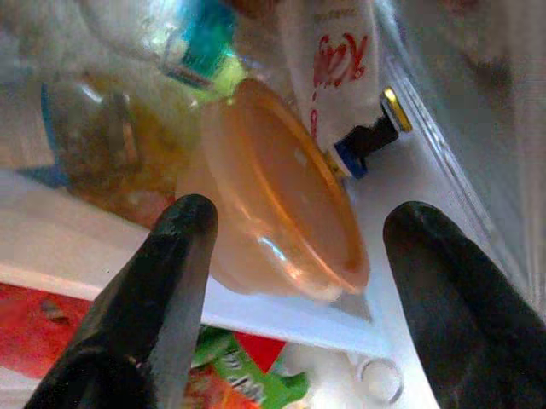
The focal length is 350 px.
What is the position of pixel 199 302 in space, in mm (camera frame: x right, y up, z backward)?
(-19, -24, -86)

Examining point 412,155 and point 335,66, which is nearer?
point 335,66

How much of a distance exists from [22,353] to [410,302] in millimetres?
274

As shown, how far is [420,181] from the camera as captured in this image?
450mm

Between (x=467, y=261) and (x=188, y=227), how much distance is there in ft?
0.202

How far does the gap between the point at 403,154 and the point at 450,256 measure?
0.425m

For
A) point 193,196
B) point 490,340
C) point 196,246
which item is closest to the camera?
point 490,340

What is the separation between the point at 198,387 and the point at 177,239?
1.120 feet

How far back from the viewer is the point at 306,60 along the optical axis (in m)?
0.259

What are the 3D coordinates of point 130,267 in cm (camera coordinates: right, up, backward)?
(-2.8, -1.2, -6.7)

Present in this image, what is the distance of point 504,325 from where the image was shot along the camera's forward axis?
59 millimetres

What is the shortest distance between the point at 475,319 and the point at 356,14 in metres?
0.280

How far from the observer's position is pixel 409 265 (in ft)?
0.297

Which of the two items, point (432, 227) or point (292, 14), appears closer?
point (432, 227)

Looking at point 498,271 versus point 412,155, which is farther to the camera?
point 412,155

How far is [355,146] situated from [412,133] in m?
0.098

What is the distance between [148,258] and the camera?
0.225ft

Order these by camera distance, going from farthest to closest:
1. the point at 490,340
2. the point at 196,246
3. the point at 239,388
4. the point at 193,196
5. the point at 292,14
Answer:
1. the point at 239,388
2. the point at 292,14
3. the point at 193,196
4. the point at 196,246
5. the point at 490,340

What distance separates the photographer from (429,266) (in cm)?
7.8

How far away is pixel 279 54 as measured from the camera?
0.243 metres

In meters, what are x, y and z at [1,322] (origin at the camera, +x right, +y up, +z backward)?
(-0.183, -0.079, -0.230)

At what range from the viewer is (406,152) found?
0.466m

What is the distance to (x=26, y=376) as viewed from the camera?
0.255 m
